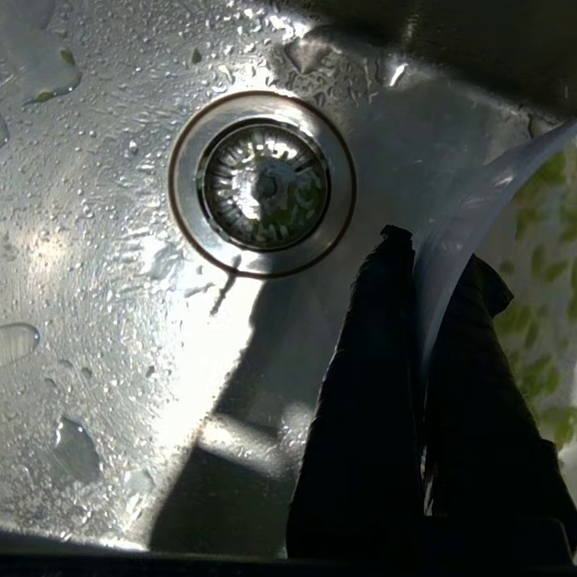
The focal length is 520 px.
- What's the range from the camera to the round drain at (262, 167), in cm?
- 34.2 cm
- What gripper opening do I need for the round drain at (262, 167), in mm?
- 119 mm
